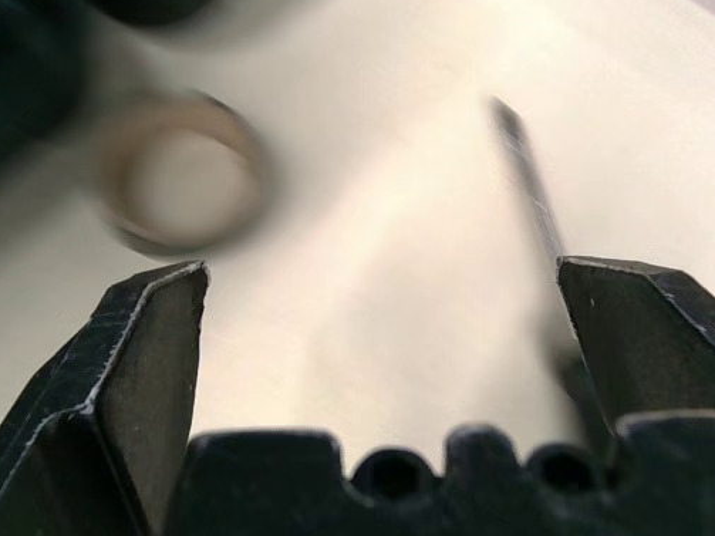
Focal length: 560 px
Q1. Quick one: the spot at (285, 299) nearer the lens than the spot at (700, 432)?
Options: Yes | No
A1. No

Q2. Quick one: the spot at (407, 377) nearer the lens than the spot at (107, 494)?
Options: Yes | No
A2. No

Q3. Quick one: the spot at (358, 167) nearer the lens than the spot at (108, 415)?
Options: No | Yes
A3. No

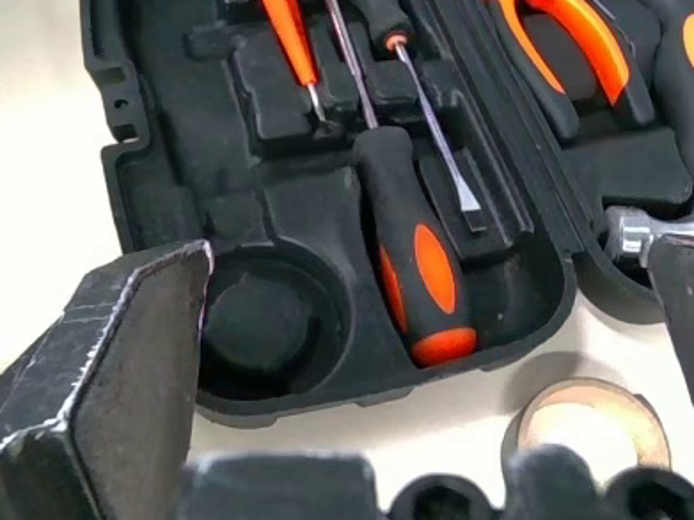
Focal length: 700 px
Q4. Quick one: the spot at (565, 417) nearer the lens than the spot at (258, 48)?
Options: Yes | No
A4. Yes

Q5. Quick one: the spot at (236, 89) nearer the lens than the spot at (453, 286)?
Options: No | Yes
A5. No

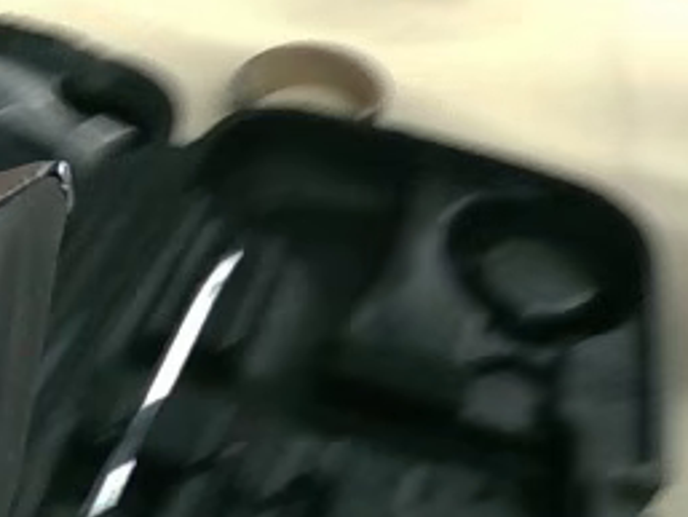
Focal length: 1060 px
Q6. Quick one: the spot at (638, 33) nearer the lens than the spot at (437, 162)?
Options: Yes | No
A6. No

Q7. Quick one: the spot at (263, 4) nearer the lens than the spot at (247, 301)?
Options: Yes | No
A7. No

